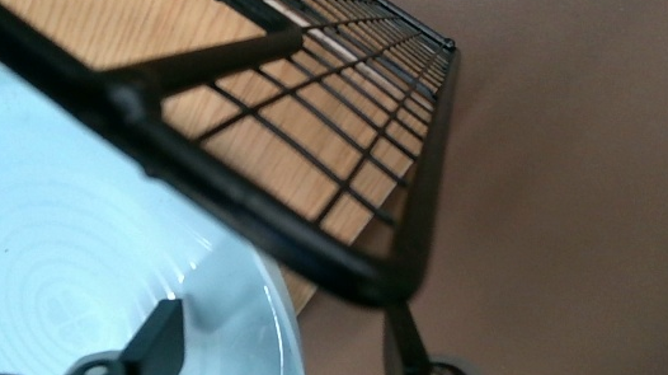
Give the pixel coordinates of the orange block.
No orange block in view, so I can't say.
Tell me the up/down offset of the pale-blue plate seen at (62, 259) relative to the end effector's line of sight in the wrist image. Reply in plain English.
Moving 2.1 cm up aligns it.
